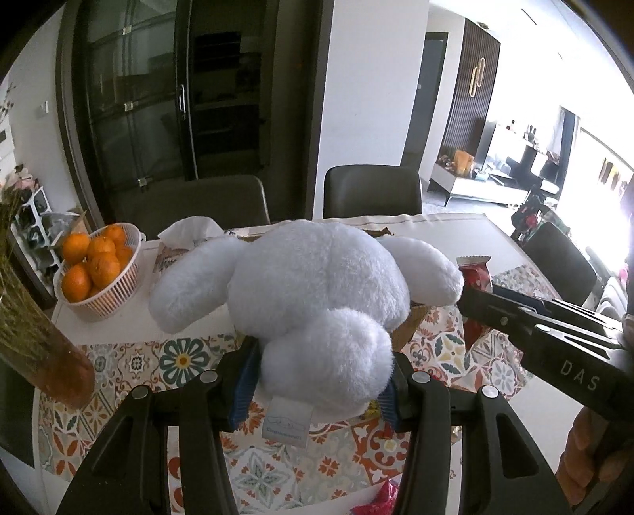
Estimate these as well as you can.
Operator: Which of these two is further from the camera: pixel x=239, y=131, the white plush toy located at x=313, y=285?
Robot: pixel x=239, y=131
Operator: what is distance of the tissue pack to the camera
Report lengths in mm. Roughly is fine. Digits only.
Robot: 424
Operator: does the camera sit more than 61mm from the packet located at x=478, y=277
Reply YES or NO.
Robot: YES
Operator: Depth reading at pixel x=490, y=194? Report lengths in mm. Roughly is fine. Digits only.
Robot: 2402
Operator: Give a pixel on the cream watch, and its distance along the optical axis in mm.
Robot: cream watch not found
